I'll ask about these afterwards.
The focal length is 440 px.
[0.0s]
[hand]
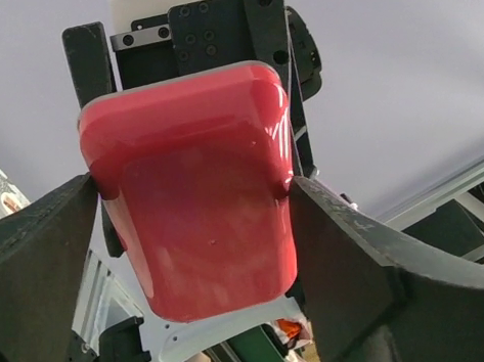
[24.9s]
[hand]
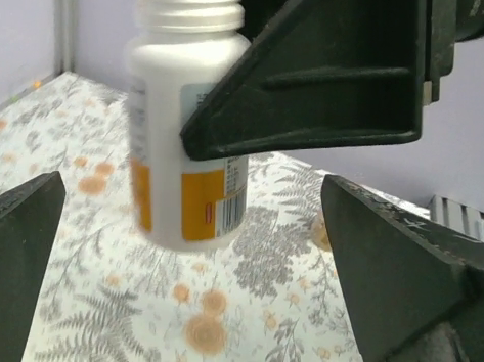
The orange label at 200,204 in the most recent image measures 1.3cm across.
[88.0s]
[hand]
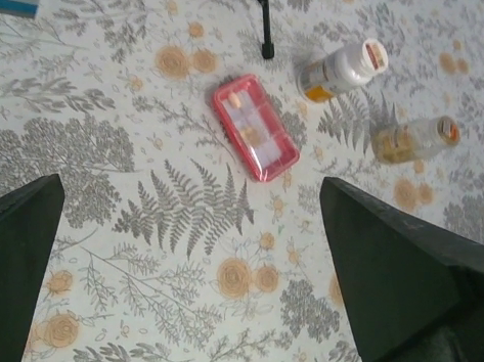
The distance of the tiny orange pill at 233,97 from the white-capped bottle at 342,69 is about 12.6cm.
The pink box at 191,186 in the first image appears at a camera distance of 14.5cm.
